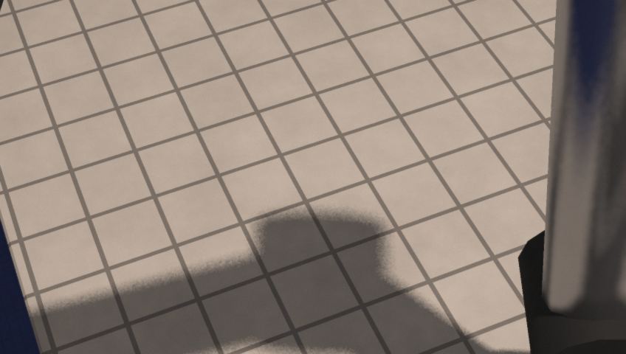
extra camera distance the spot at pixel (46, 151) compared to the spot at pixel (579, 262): 37 cm
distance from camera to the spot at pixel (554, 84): 43 cm
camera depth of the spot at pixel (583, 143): 43 cm
